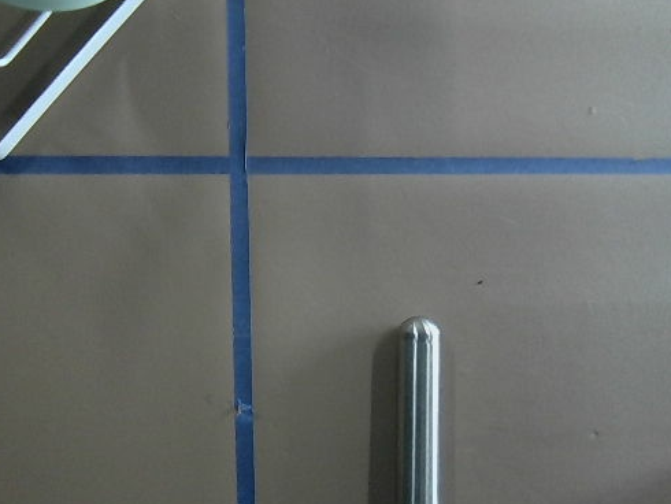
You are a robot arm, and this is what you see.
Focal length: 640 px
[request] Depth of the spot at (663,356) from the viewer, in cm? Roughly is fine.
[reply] 38 cm
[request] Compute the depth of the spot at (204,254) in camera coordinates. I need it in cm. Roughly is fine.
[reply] 34 cm
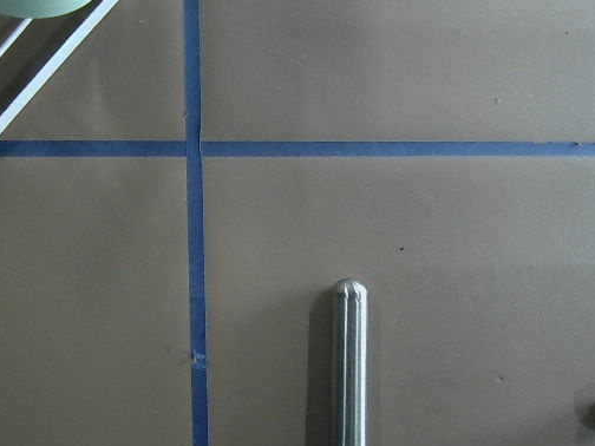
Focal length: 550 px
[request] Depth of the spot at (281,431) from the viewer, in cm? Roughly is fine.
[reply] 35 cm
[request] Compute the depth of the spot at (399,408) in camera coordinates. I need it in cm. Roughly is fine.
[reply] 37 cm
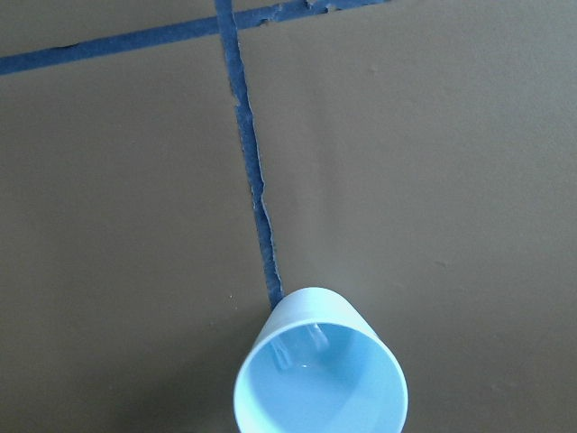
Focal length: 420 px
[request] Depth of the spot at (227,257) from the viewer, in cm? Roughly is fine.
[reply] 26 cm
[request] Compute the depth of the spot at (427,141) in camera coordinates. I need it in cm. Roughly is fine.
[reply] 25 cm
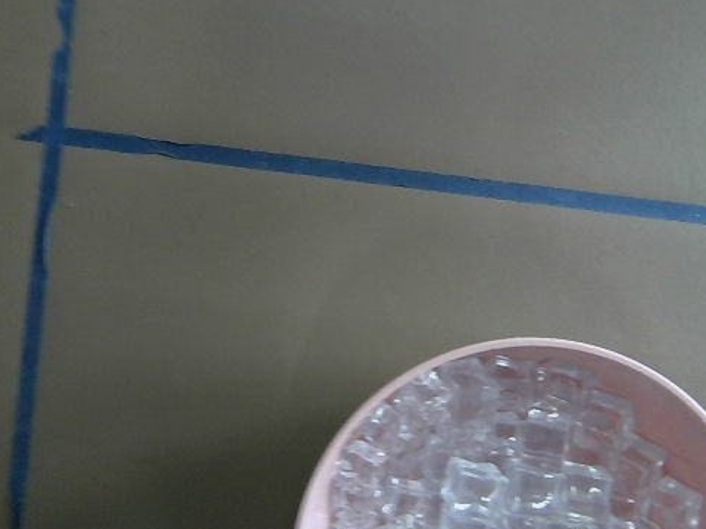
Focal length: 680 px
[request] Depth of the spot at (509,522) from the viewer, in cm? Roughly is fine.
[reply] 33 cm
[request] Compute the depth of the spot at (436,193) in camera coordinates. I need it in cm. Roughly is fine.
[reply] 38 cm
